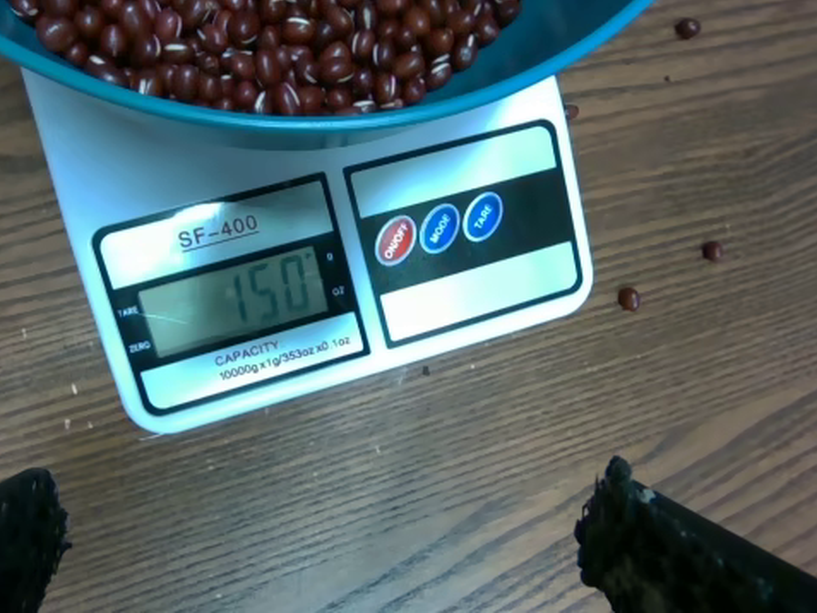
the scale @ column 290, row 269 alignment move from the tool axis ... Left by 1.3 centimeters, up by 1.0 centimeters.
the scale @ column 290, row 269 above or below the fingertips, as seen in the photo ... Above.
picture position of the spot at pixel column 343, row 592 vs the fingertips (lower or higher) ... Lower.
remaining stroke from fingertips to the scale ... 8.1 centimeters.
